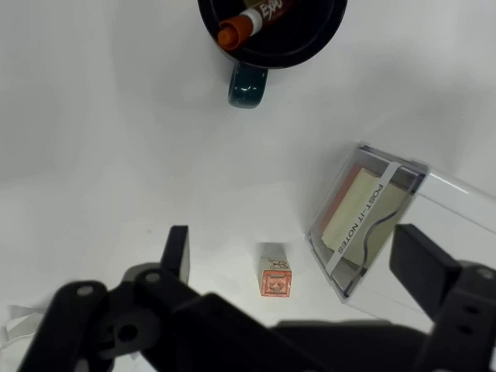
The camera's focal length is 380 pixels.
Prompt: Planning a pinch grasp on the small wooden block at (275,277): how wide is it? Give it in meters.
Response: About 0.033 m

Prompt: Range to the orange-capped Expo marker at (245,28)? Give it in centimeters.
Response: About 25.5 cm

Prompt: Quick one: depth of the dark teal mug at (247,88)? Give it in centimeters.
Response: About 29.0 cm

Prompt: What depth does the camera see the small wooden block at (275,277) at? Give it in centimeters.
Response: About 39.1 cm

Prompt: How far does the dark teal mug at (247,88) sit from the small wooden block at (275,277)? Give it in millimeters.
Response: About 199 mm

